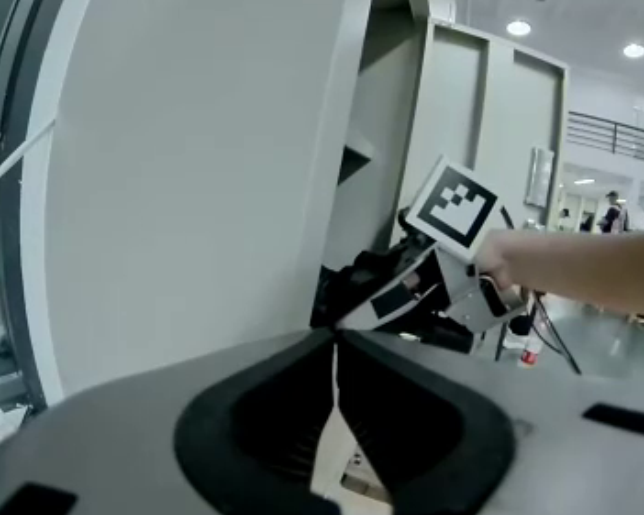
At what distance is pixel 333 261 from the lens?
0.443 m

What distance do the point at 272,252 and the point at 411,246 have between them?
0.176 meters

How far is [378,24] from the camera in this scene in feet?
1.077

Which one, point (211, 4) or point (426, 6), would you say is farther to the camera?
point (426, 6)

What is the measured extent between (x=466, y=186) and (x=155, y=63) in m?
0.237

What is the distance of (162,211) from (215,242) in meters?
0.036

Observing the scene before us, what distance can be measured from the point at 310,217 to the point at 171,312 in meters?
0.096

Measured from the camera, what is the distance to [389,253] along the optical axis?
0.299 m

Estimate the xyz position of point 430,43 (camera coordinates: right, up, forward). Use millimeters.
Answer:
(153, 294, 295)

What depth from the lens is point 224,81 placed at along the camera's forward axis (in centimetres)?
11.3

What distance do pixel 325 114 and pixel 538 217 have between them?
42.3 centimetres

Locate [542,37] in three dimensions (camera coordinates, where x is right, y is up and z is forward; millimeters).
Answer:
(3844, 3565, 2958)

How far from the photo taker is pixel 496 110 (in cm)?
31.9

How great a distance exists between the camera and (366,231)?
41.0cm

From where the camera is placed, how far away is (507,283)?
24.5 cm

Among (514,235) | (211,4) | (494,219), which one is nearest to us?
(211,4)

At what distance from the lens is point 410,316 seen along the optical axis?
0.261 metres

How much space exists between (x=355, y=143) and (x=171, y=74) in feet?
0.759

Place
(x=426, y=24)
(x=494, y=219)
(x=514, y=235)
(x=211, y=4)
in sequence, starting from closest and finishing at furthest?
(x=211, y=4) → (x=494, y=219) → (x=514, y=235) → (x=426, y=24)

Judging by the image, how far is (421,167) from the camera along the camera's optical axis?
1.176 ft

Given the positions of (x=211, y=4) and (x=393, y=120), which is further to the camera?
(x=393, y=120)

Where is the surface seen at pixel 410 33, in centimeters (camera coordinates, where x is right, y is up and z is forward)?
(13.2, 32.7, 31.2)

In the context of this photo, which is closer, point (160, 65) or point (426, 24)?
point (160, 65)
